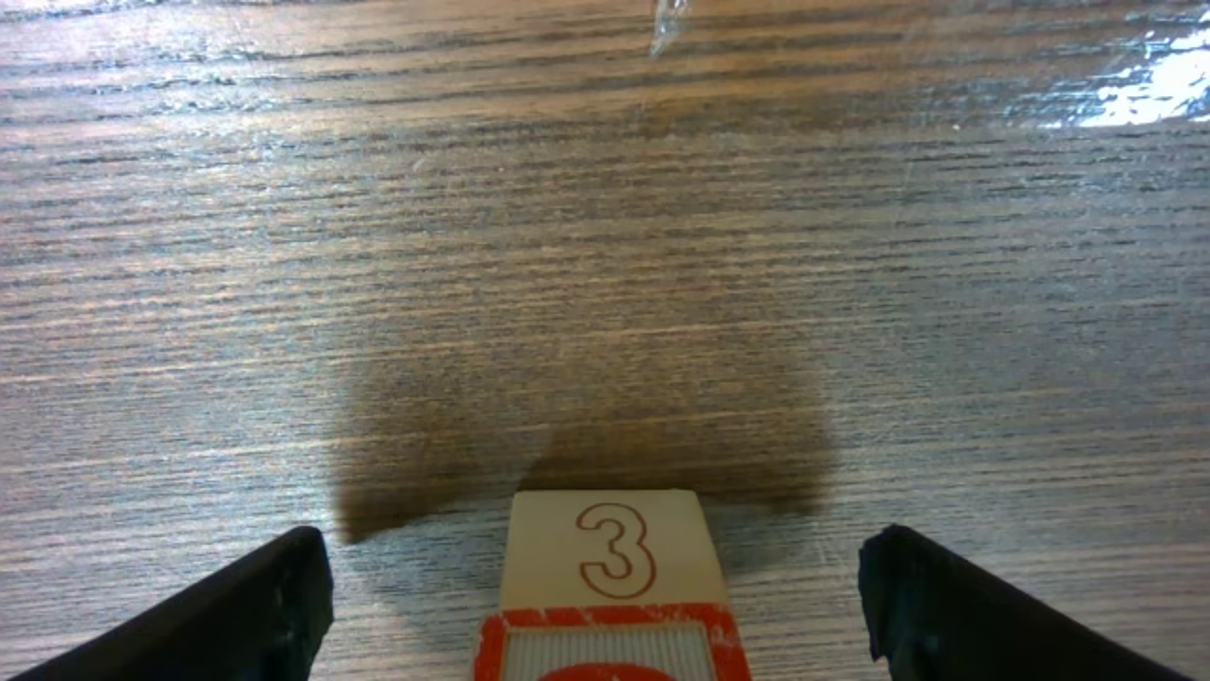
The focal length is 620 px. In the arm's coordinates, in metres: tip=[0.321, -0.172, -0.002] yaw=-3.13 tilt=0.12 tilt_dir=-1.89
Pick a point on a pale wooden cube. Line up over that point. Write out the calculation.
Pale wooden cube: at (609, 566)
Going straight down, the gripper lands at: (598, 521)
Offset right in the image ≈ 0.001 m
Offset up in the image ≈ 0.008 m (measured in the arm's xy plane; from this camera angle, the point appears below the landing spot)
Image right, in the arm's axes = (cos(yaw), sin(yaw)) = (cos(-3.13), sin(-3.13)) = (-1.000, -0.012)
Image up, in the arm's axes = (-sin(yaw), cos(yaw)) = (0.012, -1.000)
Move = offset right × image right + offset up × image up = 0.001 × (-1.000, -0.012) + 0.008 × (0.012, -1.000) = (-0.001, -0.008) m
New position = tip + move = (0.321, -0.172) + (-0.001, -0.008) = (0.320, -0.180) m
Length of the move = √((-0.001)² + (-0.008)²) = 0.008 m
Lined up already (within 0.02 m)? 0.008 < 0.02, so yes
